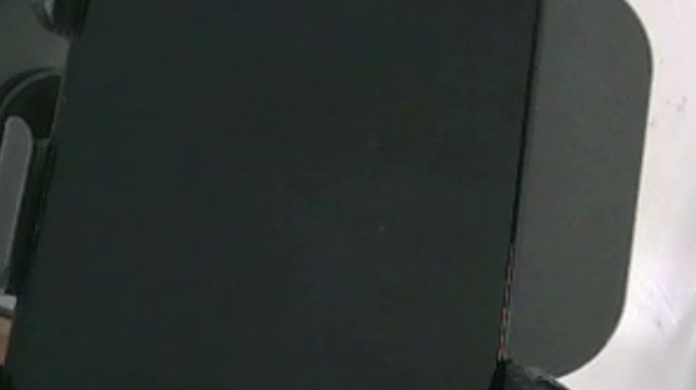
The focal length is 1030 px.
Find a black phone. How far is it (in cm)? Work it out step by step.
Position in the image: (252, 377)
Opposite edges: (65, 82), (523, 131)
Size in pixels = √((523 - 65)² + (131 - 82)²) = 461 px
Physical size ≈ 6.7 cm
Depth = focal length × physical size / size in pixels = 1030 × 6.7 / 461 = 15.0 cm
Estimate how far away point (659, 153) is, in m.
0.43
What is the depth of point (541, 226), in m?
0.16
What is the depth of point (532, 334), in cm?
15.9
